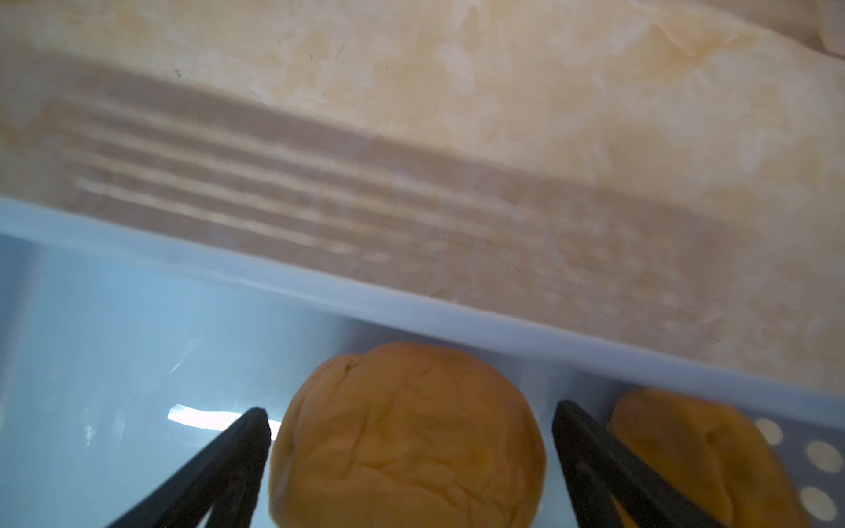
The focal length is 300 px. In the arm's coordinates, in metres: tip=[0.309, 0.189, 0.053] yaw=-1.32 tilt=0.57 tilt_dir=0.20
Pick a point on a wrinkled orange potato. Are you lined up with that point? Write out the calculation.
Wrinkled orange potato: pixel (407, 457)
Spot straight below the gripper: (414, 422)
Gap right in the image ≈ -0.002 m
Gap up in the image ≈ -0.004 m
Image right, in the arm's axes = (cos(yaw), sin(yaw)) = (cos(-1.32), sin(-1.32)) = (0.248, -0.969)
Image up, in the arm's axes = (-sin(yaw), cos(yaw)) = (0.969, 0.248)
Move = gap right * image right + gap up * image up = -0.002 * (0.248, -0.969) + (-0.004) * (0.969, 0.248) = (-0.004, 0.001) m
Target = tip + move = (0.309, 0.189) + (-0.004, 0.001) = (0.305, 0.190) m
Distance to move = sqrt((-0.004)^2 + 0.001^2) = 0.004 m
Lined up (within 0.02 m)? 0.004 < 0.02, so yes
